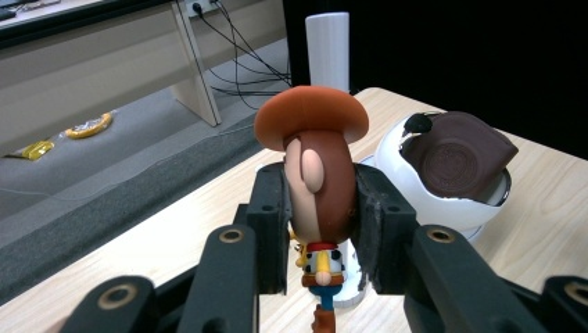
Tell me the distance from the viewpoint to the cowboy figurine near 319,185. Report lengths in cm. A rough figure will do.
9
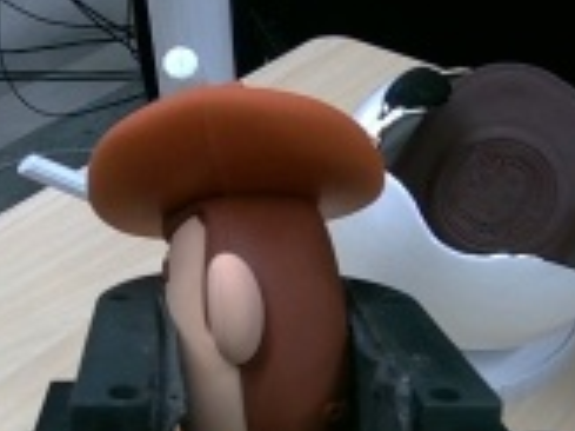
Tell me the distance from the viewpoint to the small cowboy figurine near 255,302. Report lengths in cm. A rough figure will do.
9
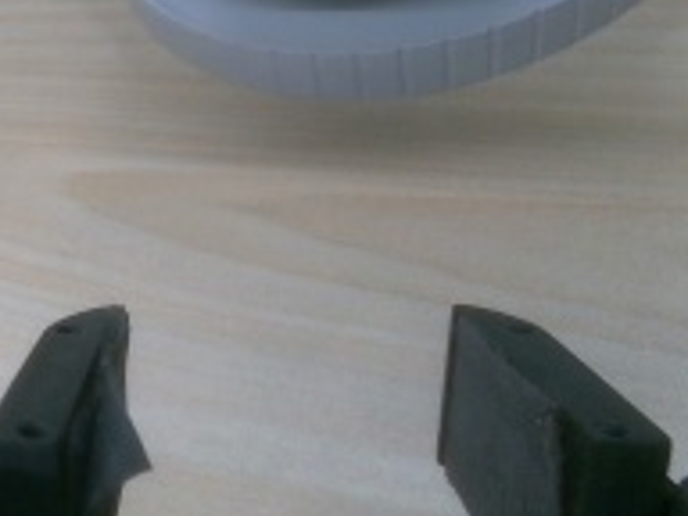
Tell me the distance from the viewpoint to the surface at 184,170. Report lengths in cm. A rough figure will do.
19
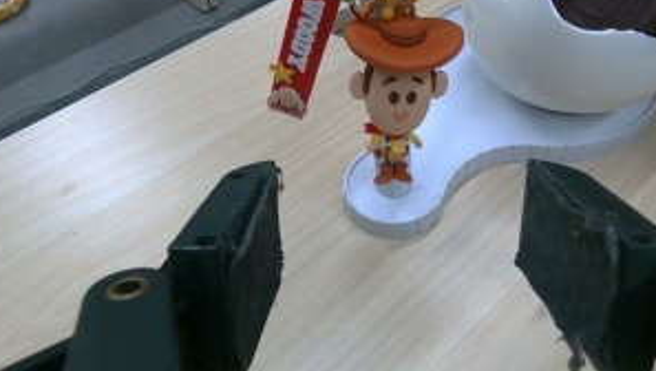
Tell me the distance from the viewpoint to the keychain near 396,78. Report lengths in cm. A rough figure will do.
20
